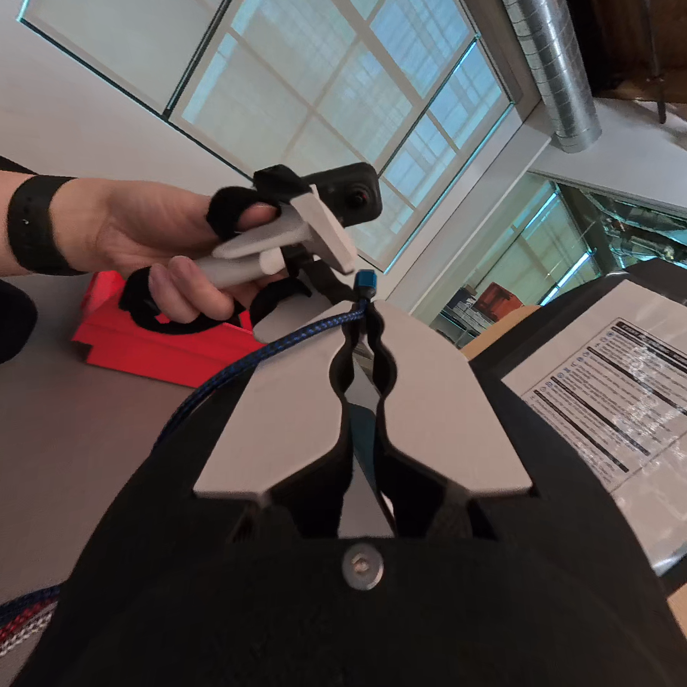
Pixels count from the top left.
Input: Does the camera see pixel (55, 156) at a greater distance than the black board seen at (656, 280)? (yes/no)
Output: yes
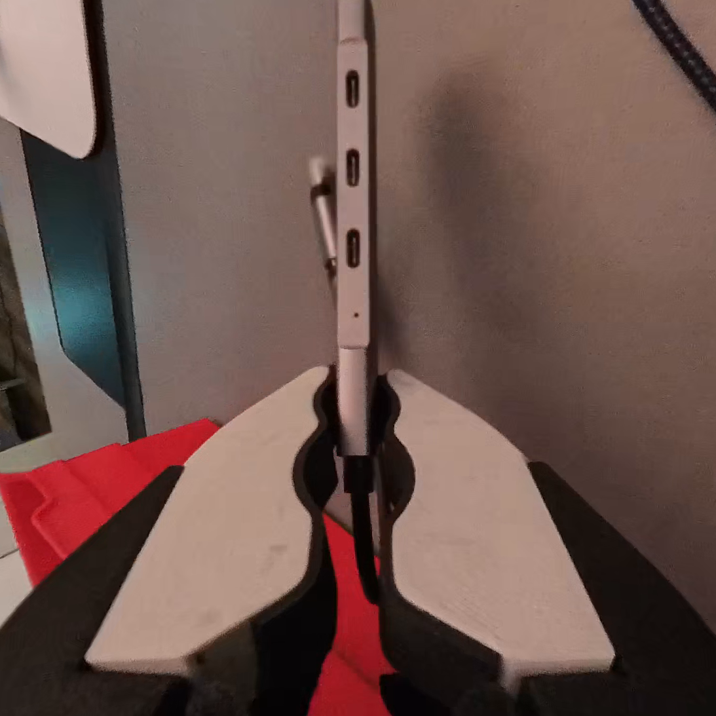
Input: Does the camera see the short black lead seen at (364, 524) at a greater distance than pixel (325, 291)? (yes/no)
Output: no
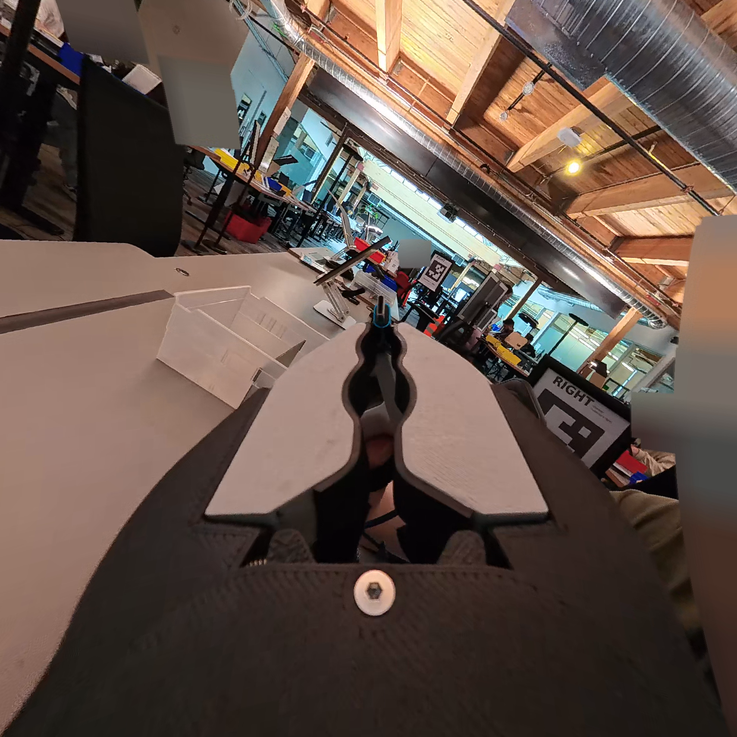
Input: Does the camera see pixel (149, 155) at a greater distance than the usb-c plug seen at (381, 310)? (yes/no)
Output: yes
